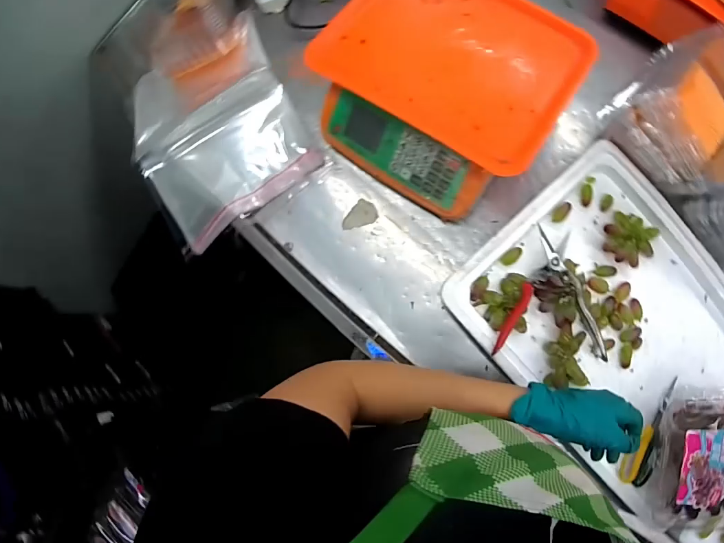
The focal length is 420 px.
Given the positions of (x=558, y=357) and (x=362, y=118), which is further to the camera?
(x=362, y=118)

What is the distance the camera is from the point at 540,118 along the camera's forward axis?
40.9 centimetres

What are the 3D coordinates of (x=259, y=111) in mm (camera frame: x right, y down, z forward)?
(-159, -236, 588)

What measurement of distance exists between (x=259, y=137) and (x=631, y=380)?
2.009 feet

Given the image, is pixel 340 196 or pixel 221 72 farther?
pixel 221 72

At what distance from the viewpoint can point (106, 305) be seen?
4.385ft

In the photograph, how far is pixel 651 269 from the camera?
1.477ft

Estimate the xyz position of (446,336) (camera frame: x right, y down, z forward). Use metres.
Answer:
(0.104, 0.081, 0.512)

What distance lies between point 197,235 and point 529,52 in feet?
1.664

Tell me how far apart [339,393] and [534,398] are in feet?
0.528

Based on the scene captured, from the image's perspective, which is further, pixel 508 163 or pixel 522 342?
pixel 522 342

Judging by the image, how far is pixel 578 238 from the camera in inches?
18.97

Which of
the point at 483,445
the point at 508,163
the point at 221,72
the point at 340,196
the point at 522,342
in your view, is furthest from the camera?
the point at 221,72

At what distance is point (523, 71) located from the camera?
16.30 inches

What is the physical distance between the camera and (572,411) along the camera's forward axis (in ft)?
1.039

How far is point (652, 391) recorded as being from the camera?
1.434 ft

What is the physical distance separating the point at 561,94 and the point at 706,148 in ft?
0.651

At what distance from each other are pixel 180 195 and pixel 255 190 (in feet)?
0.422

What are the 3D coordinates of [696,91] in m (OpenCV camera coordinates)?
(0.397, -0.219, 0.355)

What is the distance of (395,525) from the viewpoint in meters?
0.160

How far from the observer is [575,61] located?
402 millimetres

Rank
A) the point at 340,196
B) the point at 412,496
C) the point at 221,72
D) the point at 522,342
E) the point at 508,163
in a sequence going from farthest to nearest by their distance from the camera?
the point at 221,72, the point at 340,196, the point at 522,342, the point at 508,163, the point at 412,496

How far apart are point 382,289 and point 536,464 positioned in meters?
0.343
